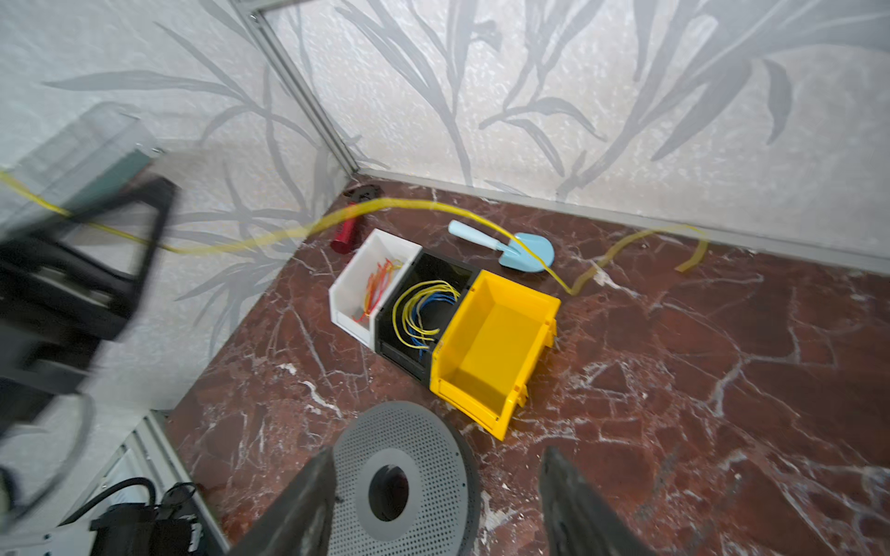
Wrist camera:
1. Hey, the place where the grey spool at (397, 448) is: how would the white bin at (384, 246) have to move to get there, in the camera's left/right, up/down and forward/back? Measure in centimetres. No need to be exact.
right: 5, down: 26 and back: 21
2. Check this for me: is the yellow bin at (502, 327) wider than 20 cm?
No
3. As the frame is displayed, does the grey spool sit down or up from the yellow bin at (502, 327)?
down
